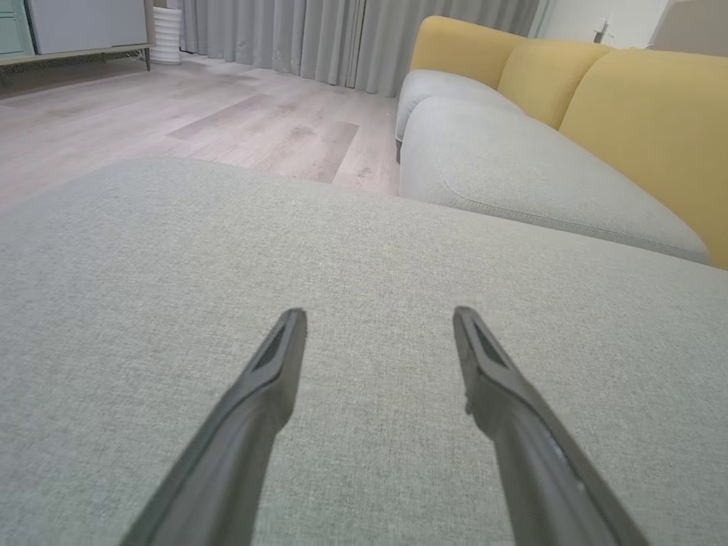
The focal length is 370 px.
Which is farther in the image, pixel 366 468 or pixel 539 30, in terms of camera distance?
pixel 539 30

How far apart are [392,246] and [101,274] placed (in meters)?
0.221

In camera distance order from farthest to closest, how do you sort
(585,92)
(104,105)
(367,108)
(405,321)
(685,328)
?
(367,108), (104,105), (585,92), (685,328), (405,321)

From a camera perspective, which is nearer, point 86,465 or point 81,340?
point 86,465

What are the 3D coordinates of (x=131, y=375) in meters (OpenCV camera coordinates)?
(-0.122, 0.054, 0.194)

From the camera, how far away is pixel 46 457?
0.158 metres

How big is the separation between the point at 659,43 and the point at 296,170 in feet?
5.235

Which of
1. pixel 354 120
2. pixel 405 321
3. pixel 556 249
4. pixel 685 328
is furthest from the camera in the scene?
pixel 354 120

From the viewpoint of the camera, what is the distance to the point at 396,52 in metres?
3.313

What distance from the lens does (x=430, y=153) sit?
873 mm

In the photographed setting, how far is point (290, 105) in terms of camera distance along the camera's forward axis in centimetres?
244.1

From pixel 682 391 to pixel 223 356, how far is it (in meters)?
0.302

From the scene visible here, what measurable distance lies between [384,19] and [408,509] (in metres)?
3.792

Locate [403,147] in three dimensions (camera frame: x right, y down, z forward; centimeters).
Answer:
(14.5, -46.2, 138.1)

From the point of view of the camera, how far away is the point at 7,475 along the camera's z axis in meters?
0.150

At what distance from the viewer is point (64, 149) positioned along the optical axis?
1297 mm

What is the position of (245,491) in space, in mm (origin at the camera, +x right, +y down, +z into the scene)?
(-20, 37, 61)

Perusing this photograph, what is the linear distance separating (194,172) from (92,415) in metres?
0.317

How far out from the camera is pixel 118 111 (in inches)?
68.07

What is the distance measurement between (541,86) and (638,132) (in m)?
0.900

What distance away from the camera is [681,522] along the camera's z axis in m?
0.170

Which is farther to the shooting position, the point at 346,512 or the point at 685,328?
the point at 685,328

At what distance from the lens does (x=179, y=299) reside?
241 mm
